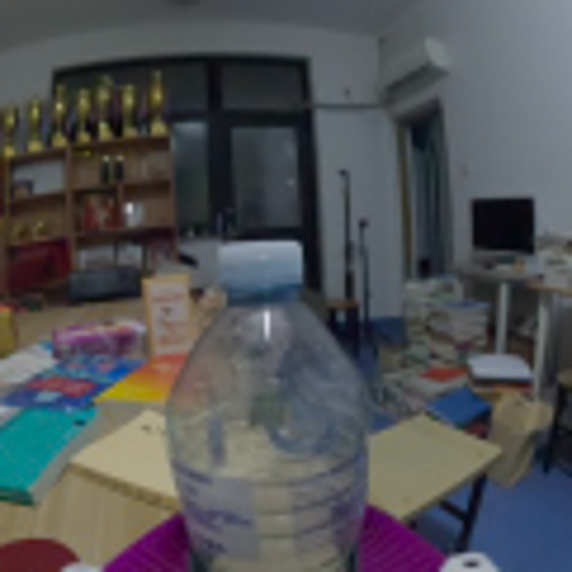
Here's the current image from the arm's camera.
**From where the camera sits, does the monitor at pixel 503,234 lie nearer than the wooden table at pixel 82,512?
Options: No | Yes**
No

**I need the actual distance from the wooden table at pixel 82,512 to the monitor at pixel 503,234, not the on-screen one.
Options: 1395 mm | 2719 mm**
2719 mm

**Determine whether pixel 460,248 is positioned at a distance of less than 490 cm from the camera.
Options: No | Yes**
Yes

